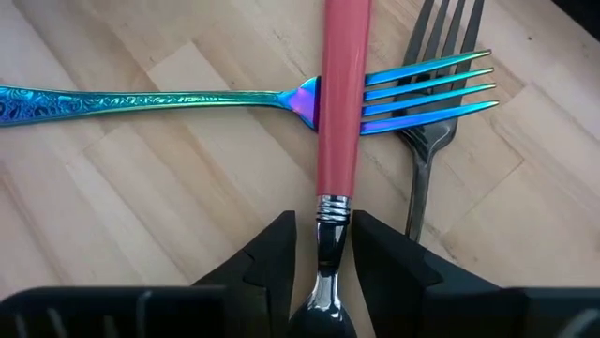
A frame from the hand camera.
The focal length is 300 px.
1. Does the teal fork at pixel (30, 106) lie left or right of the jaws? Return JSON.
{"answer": "left"}
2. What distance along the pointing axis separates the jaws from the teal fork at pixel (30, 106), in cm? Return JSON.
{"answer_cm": 0.9}
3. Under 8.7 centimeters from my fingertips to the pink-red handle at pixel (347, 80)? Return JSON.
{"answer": true}
